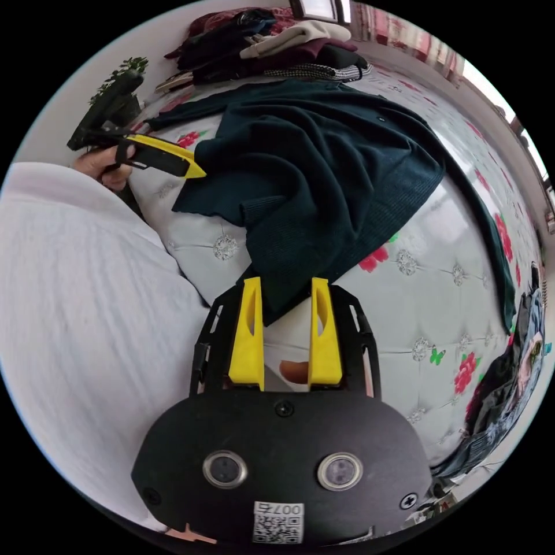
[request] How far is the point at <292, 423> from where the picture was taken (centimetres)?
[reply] The point at <292, 423> sits about 4.0 cm away.
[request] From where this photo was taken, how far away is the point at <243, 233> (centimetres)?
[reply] Close to 17.5 cm.
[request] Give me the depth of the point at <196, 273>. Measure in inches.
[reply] Its depth is about 7.3 in.
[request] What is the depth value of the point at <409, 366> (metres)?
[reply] I'd estimate 0.136 m.
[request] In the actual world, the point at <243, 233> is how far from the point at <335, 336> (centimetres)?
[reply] The distance is about 14.7 cm.
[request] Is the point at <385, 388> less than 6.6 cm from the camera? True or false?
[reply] false
